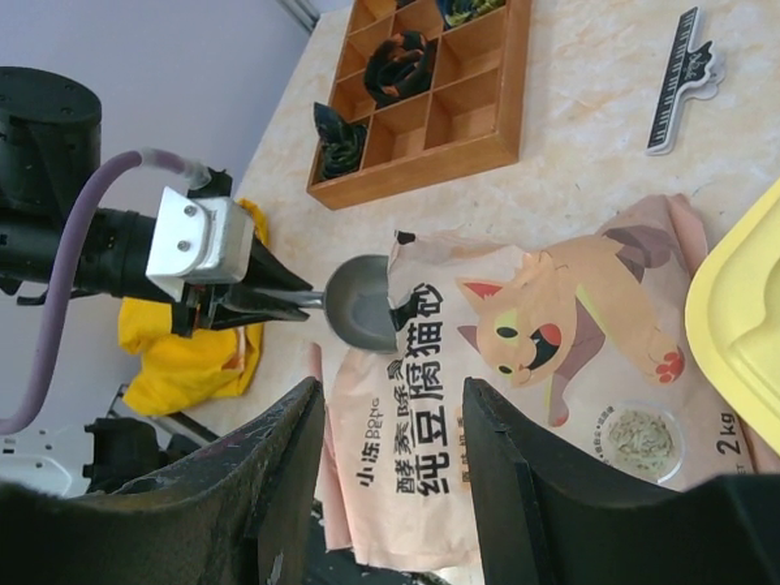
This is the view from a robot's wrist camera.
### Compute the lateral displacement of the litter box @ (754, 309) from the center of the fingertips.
From here, 18.2 centimeters right.

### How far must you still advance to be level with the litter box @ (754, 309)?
About 8.9 centimeters along the axis.

